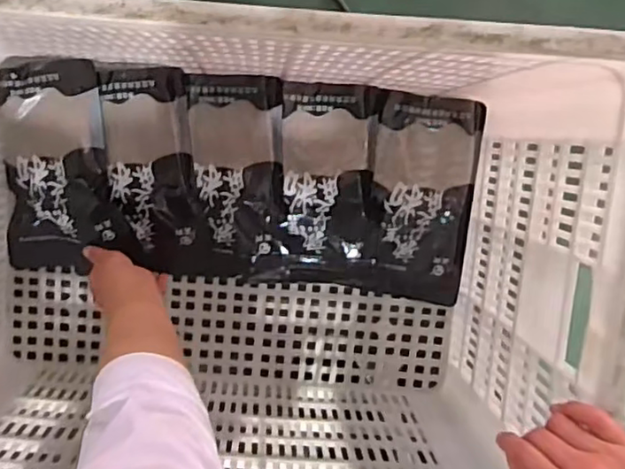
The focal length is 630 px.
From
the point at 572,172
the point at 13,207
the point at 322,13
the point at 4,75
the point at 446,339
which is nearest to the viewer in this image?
the point at 322,13

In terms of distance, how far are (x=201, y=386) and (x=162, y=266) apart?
16.0 centimetres

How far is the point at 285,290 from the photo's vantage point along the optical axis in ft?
2.628

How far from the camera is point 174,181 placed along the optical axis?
72.3cm

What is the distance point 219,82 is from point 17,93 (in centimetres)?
22.7

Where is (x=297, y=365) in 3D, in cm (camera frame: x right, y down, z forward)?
(-2.2, 17.0, 81.9)

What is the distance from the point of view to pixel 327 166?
729mm

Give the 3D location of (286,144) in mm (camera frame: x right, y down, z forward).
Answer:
(-32, -104, 724)

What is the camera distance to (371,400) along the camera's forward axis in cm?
80.4

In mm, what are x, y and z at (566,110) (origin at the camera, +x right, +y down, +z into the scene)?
(285, -142, 732)

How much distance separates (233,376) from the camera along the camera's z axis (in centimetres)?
80.7

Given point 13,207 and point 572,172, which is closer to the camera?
point 572,172

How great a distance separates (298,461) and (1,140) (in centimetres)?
48.6

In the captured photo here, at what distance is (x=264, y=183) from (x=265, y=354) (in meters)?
0.228

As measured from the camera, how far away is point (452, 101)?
28.49 inches

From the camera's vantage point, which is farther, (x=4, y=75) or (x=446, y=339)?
(x=446, y=339)

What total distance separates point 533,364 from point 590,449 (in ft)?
0.513

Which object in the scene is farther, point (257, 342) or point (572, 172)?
point (257, 342)

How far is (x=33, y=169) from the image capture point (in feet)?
2.301

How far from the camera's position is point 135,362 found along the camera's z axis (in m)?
0.497

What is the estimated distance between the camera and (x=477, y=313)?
75.8cm

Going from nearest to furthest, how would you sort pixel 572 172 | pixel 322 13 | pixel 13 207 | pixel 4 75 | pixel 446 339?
pixel 322 13 → pixel 572 172 → pixel 4 75 → pixel 13 207 → pixel 446 339

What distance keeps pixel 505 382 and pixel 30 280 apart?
56.9cm
